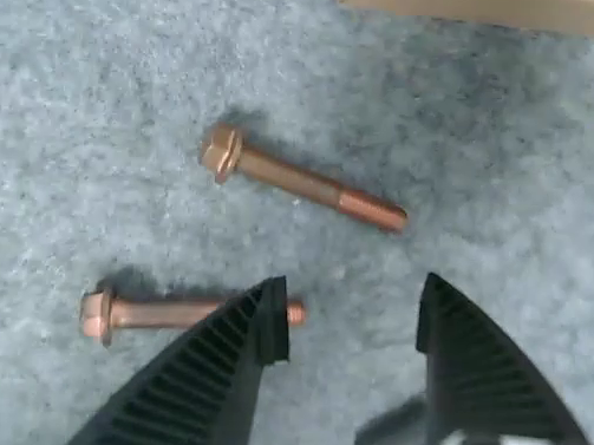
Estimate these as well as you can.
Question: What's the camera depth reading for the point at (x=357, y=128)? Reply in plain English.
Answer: 18.3 centimetres from the camera.

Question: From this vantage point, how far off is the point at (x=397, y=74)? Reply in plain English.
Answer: Its depth is about 18.0 centimetres.

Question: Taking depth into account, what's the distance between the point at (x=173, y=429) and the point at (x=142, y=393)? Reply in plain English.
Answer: I get 1.0 centimetres.

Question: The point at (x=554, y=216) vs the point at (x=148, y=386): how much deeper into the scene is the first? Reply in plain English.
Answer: My estimate is 11.1 centimetres.

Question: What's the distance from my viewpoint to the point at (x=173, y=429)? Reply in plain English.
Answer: Approximately 8.4 centimetres.

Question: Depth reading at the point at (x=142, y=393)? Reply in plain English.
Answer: 9.0 centimetres from the camera.

